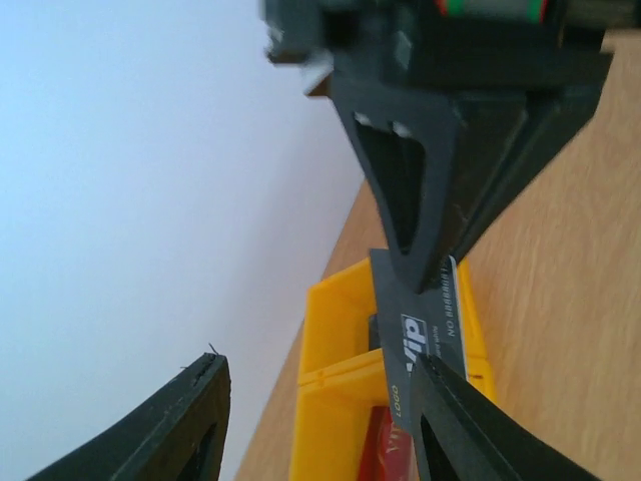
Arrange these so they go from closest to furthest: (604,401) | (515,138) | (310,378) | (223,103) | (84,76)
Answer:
1. (515,138)
2. (604,401)
3. (310,378)
4. (84,76)
5. (223,103)

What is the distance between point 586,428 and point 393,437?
0.156 metres

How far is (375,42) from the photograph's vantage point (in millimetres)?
82

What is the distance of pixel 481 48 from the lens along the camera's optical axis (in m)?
0.080

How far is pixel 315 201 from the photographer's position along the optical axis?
607mm

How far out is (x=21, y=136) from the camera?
15.43 inches

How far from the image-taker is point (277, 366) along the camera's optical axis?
560mm

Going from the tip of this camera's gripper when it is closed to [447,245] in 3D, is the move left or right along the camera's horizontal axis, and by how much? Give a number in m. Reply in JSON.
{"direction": "right", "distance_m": 0.040}

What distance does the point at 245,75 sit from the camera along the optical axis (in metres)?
0.542

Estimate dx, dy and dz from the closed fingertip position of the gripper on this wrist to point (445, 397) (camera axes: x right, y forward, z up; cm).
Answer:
(2.4, -2.0, 0.3)

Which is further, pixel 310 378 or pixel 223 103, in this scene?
pixel 223 103

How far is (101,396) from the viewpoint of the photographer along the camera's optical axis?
42.9 cm

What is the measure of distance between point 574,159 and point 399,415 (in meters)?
0.347

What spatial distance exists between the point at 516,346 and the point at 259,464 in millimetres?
347

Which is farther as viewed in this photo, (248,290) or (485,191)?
(248,290)

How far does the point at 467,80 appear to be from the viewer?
8.2 cm

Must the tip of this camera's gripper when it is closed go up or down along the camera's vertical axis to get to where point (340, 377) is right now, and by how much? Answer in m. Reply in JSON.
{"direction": "down", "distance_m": 0.095}

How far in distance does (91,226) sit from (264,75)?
1.015 feet

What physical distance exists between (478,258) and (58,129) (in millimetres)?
464

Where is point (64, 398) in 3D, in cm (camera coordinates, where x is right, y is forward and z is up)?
(-26.6, 40.9, -16.9)

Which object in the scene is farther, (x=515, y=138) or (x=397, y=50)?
(x=515, y=138)

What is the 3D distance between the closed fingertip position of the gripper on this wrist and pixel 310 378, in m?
0.311

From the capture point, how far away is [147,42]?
0.466m

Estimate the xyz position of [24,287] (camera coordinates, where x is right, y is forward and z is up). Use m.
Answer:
(-0.295, 0.391, -0.050)

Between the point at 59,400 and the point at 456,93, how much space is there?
484 mm

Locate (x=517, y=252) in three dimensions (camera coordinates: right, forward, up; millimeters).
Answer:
(196, 383, -14)

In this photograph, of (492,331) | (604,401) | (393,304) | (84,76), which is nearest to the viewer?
(393,304)
